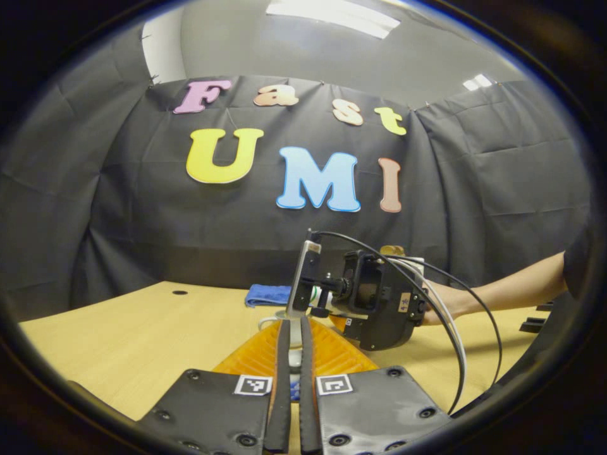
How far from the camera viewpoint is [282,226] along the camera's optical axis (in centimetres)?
82.2

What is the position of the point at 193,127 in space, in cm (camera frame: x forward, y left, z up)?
(79.7, 54.3, 58.7)

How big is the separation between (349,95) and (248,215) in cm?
116.7

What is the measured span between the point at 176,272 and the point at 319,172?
0.806 m

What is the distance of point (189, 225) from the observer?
2.375ft

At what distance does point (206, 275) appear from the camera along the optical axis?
740 mm

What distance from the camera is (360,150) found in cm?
98.6

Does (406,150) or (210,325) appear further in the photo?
(406,150)

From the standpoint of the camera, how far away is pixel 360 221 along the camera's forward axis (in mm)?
914

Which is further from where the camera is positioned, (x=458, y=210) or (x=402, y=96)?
(x=402, y=96)

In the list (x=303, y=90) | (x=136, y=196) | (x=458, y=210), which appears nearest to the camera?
(x=136, y=196)

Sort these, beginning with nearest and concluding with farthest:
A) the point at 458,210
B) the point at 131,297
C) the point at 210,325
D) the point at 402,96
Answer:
the point at 210,325 → the point at 131,297 → the point at 458,210 → the point at 402,96

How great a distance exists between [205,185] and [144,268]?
0.505 m

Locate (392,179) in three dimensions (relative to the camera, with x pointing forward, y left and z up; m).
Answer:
(0.997, -0.489, 0.300)

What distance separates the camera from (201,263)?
0.733 m

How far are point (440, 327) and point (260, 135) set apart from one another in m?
1.101

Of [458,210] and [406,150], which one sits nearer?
[458,210]

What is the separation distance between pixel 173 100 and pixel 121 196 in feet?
2.414

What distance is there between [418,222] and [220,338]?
1.041m

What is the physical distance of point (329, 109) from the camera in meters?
1.019

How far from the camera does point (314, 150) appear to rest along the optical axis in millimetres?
919

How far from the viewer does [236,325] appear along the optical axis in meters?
0.411

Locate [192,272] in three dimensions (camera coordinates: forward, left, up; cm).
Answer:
(72.9, 45.8, -20.8)
